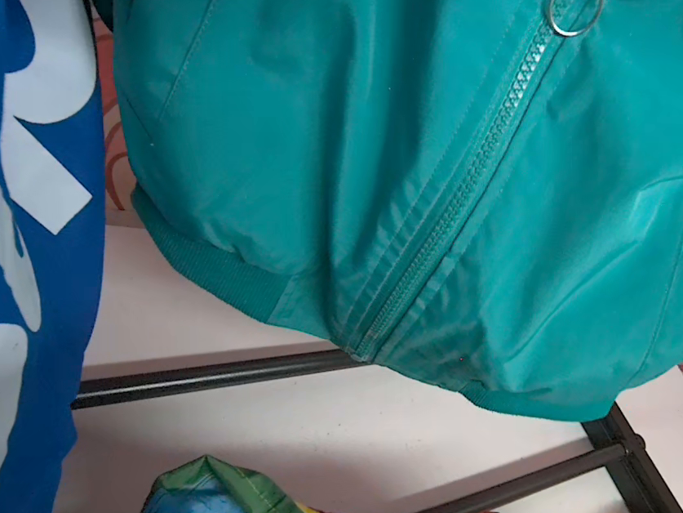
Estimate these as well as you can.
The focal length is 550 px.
- Does the camera see the spot at (140, 60) from a shorter distance than the spot at (223, 478)? Write 1 for yes and 0 for no.
= 1
- Depth reading at the spot at (324, 42)? (Unit: m) Leave out the unit.
= 0.219
- Give me the depth of the spot at (596, 137). (Unit: m) Leave out the unit.
= 0.204
- How far does the spot at (472, 57) lie from the point of view of this shot? (Unit: m) Leave out the unit.
= 0.205
- Please report the distance between the lens and the spot at (12, 393). (Unit: m) Leave out the unit.
= 0.193
- What's the depth to the spot at (208, 1)? (Unit: m) Leave out the unit.
= 0.216
